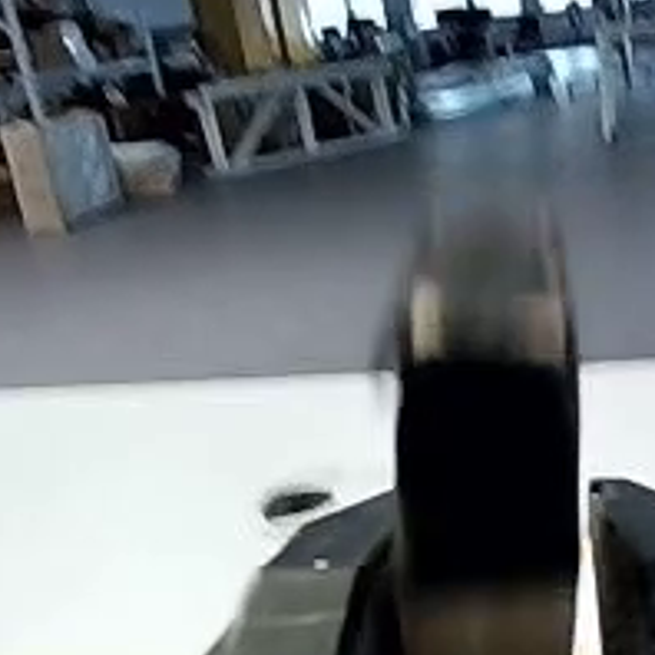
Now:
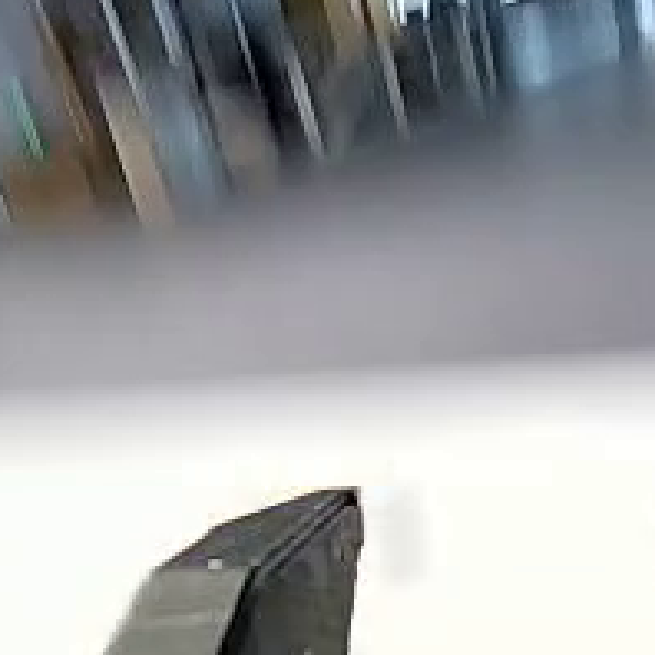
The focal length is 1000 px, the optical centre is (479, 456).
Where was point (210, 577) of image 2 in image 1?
on the gripper
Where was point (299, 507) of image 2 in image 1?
on the gripper
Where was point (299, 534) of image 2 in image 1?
on the gripper
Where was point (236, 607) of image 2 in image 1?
on the gripper
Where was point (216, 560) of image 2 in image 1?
on the gripper
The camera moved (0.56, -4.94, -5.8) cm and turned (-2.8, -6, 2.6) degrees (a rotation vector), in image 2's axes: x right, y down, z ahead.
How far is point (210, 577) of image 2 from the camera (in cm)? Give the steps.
Same point in image 1: it moves with the camera, so can't triangulate
Depth by eye ≈ 7.3 cm
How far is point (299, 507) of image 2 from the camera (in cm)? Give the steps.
Same point in image 1: it moves with the camera, so can't triangulate
Depth by eye ≈ 8.9 cm
